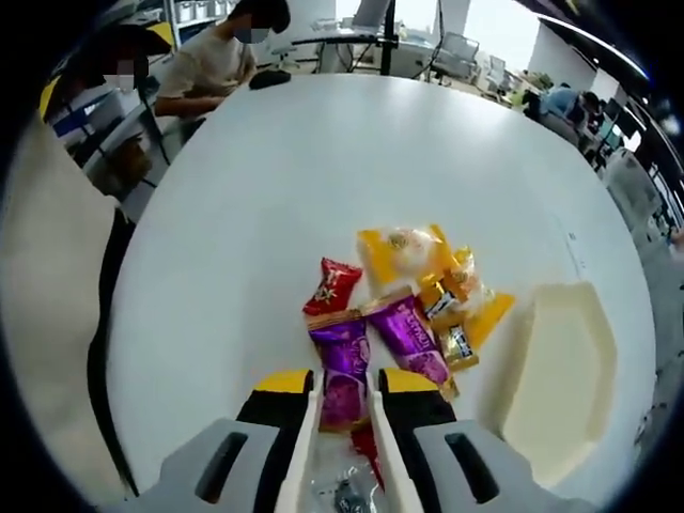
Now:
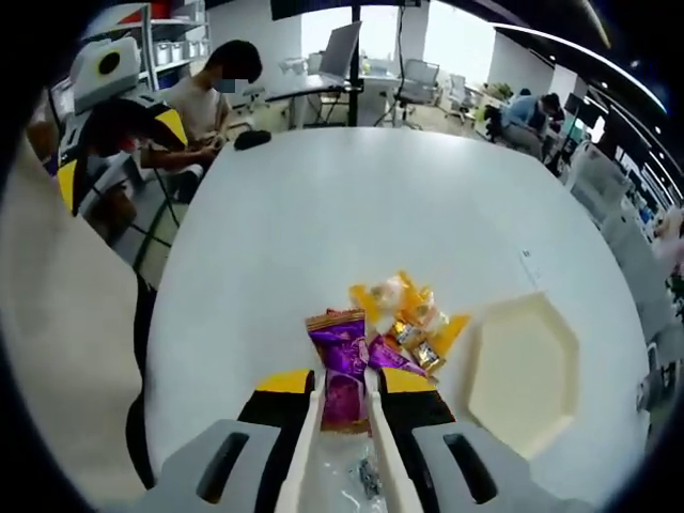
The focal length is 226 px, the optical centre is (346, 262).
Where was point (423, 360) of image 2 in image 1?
[449, 353]
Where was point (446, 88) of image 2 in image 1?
[484, 68]
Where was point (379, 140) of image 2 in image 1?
[413, 90]
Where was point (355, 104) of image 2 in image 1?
[388, 59]
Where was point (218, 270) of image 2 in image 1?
[202, 206]
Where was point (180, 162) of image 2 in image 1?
[194, 109]
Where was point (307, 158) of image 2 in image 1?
[329, 97]
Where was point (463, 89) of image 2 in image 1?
[502, 72]
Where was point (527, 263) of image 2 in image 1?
[573, 247]
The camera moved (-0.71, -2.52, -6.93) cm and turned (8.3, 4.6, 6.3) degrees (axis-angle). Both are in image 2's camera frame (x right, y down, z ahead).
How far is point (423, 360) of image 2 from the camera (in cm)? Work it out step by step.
In image 1: (449, 353)
Lens distortion: too large to triangulate
Depth ≈ 20.3 cm
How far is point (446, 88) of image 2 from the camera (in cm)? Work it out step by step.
In image 1: (484, 68)
Lens distortion: too large to triangulate
Depth ≈ 291.4 cm
